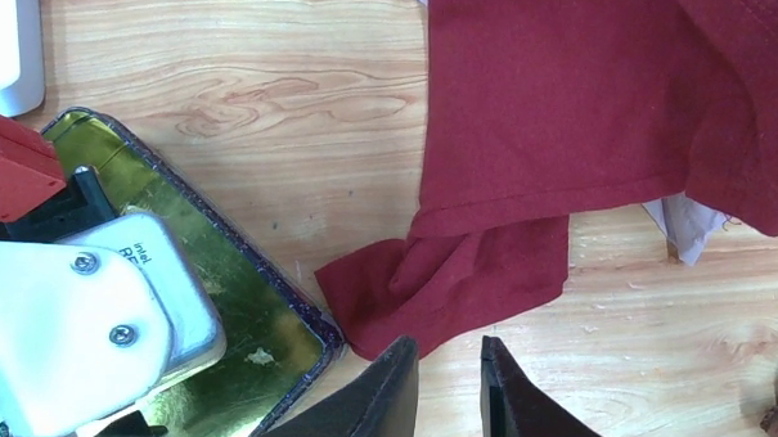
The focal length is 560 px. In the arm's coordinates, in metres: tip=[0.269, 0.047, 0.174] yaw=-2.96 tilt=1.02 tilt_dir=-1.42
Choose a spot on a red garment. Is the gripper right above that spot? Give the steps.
Red garment: pixel (738, 88)
Spot straight below the gripper: (448, 355)
Error right in the image: about 0.097 m
Error up in the image: about 0.089 m
Image right, in the arm's axes = (cos(yaw), sin(yaw)) = (cos(-2.96), sin(-2.96)) = (-0.984, -0.181)
Image up, in the arm's axes = (-sin(yaw), cos(yaw)) = (0.181, -0.984)
Move = error right * image right + error up * image up = 0.097 * (-0.984, -0.181) + 0.089 * (0.181, -0.984) = (-0.079, -0.105) m
Goal = tip + move = (0.269, 0.047) + (-0.079, -0.105) = (0.190, -0.058) m
Distance to move = sqrt((-0.079)^2 + (-0.105)^2) = 0.131 m
Lined up (within 0.02 m)? 0.131 >= 0.02, so no
